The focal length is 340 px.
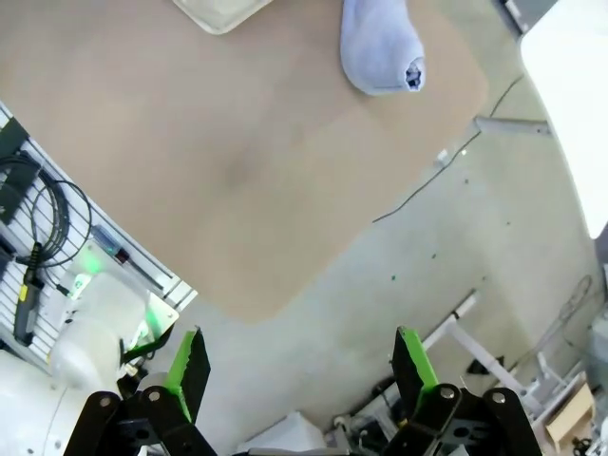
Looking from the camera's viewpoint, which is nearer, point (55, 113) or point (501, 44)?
point (55, 113)

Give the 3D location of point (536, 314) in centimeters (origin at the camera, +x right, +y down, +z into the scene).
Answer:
(167.9, 57.8, 208.1)

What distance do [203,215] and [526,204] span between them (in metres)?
1.95

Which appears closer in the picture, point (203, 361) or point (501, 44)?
point (203, 361)

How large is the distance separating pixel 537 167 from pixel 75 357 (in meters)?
2.23

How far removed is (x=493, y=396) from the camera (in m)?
0.09

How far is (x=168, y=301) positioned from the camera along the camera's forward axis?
2.117 ft

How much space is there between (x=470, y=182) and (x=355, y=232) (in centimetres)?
136.3

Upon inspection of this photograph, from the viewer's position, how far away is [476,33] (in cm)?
139.4

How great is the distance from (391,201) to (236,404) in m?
1.60

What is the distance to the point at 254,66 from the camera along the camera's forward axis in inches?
16.85

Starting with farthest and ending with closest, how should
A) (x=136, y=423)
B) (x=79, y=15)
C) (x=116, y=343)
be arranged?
(x=116, y=343) → (x=79, y=15) → (x=136, y=423)

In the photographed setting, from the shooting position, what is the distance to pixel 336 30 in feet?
1.43

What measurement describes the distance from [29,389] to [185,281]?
0.921 ft

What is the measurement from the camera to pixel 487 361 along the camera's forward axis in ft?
4.83

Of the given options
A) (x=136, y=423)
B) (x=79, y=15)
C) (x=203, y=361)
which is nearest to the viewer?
(x=136, y=423)

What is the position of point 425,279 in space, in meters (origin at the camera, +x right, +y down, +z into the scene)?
(0.625, 0.231, 1.726)

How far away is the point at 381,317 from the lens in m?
1.73

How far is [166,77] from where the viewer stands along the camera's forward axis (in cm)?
40.7

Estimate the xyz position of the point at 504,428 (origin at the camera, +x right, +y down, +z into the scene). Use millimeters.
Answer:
(54, 52, 72)

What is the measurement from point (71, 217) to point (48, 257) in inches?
3.98

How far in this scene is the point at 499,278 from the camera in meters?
1.87
